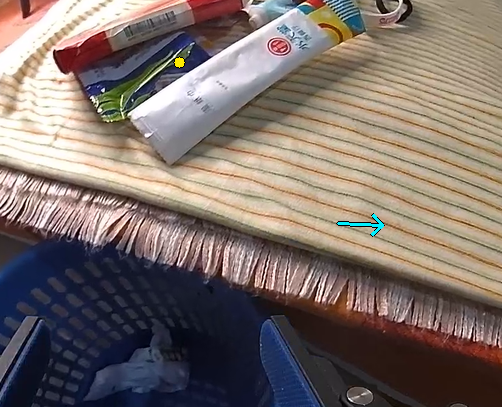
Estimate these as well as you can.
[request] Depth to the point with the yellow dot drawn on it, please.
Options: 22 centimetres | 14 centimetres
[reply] 22 centimetres
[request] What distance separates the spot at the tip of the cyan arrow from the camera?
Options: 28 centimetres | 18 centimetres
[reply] 18 centimetres
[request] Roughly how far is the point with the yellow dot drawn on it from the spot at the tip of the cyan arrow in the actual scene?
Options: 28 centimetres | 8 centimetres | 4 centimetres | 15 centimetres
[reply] 15 centimetres
